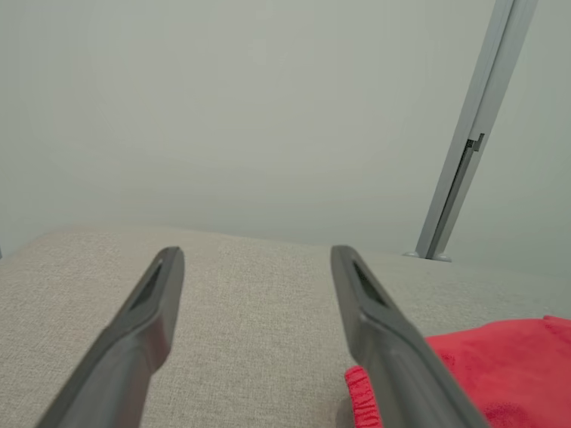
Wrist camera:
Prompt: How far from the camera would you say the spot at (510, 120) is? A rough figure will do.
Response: ~0.71 m.

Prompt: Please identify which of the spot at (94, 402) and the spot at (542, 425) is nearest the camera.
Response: The spot at (94, 402).

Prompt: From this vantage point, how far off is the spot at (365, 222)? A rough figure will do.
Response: ~0.78 m.

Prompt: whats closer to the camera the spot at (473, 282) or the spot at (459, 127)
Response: The spot at (473, 282).

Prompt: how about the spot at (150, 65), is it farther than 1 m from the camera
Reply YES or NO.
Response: NO.

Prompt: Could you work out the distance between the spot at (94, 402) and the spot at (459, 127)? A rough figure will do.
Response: ~0.77 m.

